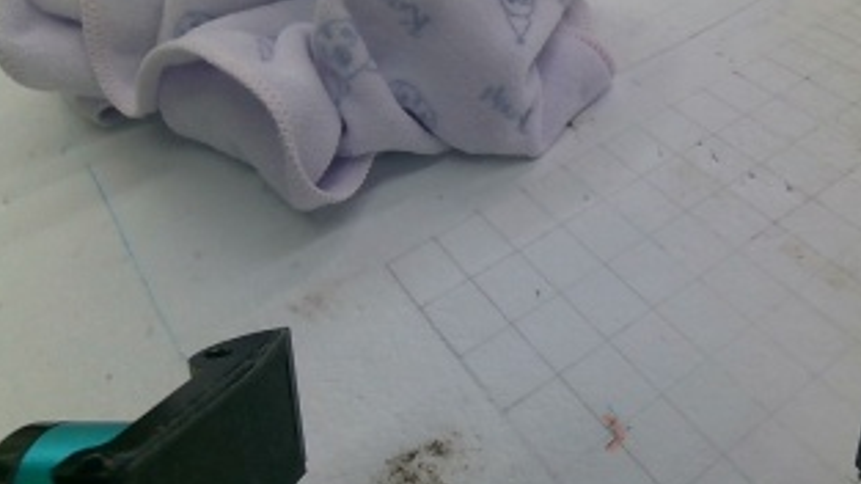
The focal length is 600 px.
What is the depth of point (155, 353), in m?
0.189
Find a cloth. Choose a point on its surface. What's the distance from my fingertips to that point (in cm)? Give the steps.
Where the fingertips would meet: pixel (574, 355), depth ≈ 11.2 cm
Cloth: pixel (312, 81), depth ≈ 20.4 cm
Forward = object depth − fingertip depth = 20.4 − 11.2 = 9.2 cm
Right of the fingertips ≈ -8.1 cm
Down from the fingertips ≈ -8.9 cm
Distance = √(forward² + right² + down²) = √(9.2² + (-8.1)² + (-8.9)²) = 15.1 cm
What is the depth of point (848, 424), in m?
0.164
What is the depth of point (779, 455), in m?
0.160
